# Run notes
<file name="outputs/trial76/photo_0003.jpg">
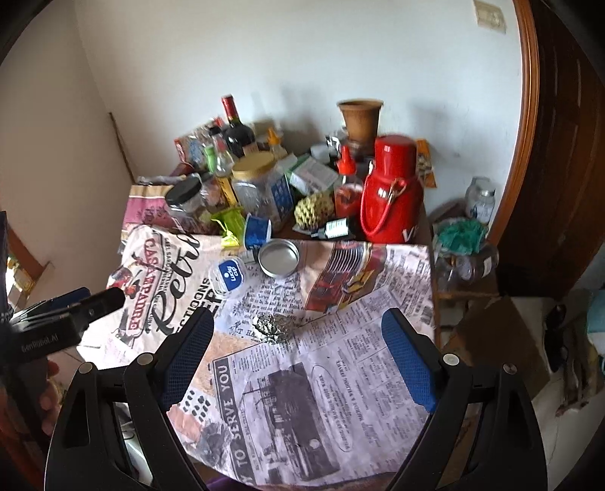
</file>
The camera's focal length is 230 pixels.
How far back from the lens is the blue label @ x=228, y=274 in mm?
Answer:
411 mm
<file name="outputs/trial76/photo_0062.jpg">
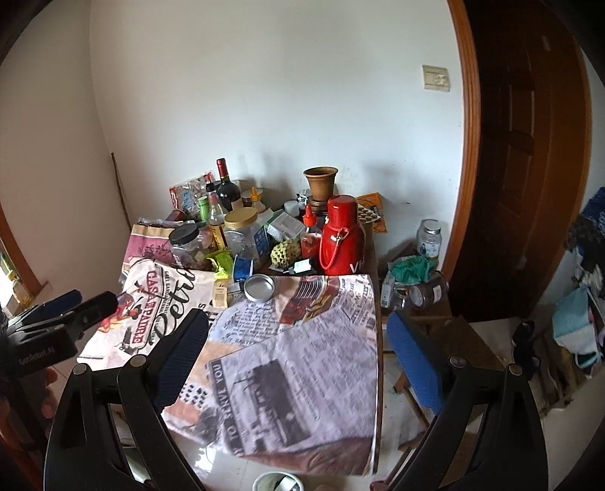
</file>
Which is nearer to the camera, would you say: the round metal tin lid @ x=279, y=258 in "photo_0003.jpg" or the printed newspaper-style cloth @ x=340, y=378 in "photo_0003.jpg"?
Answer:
the printed newspaper-style cloth
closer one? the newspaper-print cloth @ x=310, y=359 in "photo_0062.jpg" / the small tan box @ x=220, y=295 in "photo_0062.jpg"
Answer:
the newspaper-print cloth
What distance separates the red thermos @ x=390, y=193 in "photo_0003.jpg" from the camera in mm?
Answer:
304 mm
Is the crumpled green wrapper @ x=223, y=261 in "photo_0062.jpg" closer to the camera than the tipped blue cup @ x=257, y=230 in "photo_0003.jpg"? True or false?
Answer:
false
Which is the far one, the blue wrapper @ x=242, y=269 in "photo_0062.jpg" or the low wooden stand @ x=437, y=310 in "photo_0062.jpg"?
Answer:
the low wooden stand
